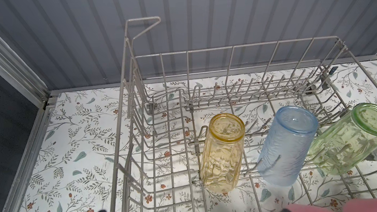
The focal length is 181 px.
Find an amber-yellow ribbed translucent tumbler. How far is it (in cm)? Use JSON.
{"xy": [222, 154], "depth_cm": 30.1}
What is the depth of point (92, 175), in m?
0.435
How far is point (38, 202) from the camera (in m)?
0.405
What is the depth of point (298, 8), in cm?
48.4
